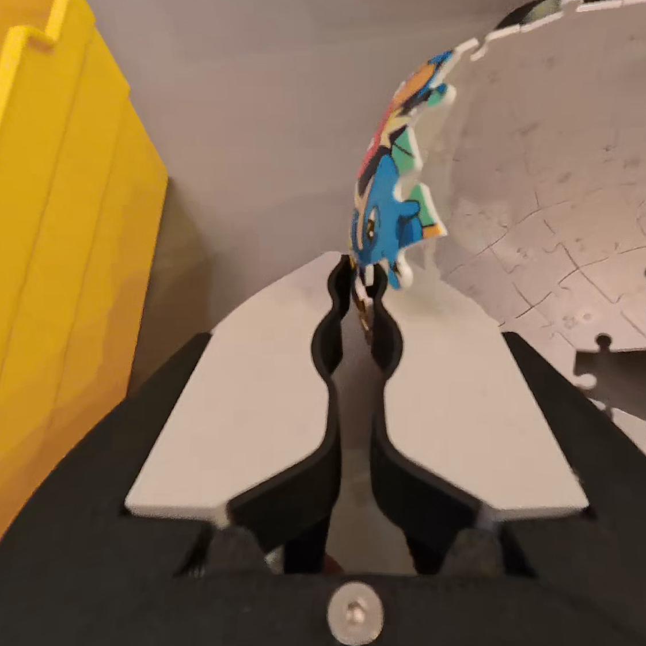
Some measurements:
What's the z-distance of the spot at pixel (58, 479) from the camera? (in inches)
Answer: Approx. 2.8 inches.
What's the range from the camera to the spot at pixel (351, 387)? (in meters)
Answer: Approx. 0.180 meters.
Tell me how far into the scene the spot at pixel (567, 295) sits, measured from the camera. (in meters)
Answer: Approx. 0.170 meters.
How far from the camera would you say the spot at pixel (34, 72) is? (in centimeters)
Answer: Approx. 11.0 centimeters.
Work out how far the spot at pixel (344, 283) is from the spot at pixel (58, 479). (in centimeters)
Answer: Approx. 7.3 centimeters.
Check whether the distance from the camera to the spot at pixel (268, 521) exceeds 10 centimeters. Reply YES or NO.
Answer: NO.
